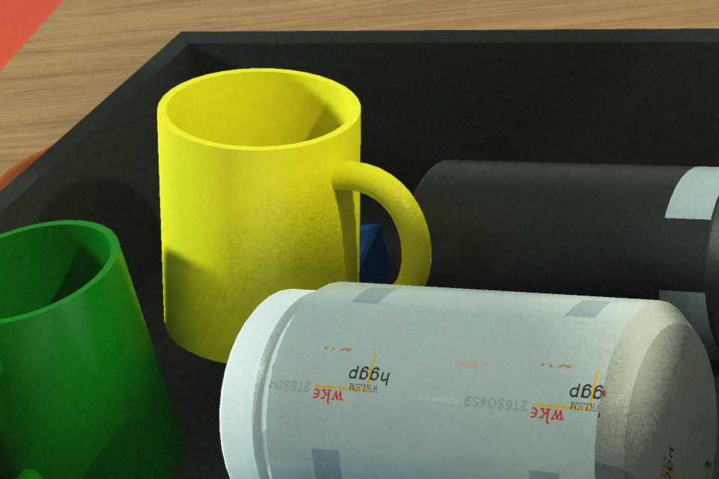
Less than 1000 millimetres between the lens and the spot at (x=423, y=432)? yes
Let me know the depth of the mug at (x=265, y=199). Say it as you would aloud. seven hundred eighty-one millimetres
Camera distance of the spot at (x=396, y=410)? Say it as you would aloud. six hundred sixty-five millimetres
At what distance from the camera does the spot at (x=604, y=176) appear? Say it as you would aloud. seven hundred ninety-four millimetres
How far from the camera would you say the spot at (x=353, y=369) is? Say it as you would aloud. six hundred seventy-six millimetres
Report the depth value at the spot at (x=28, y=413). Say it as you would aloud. seven hundred eighty-three millimetres
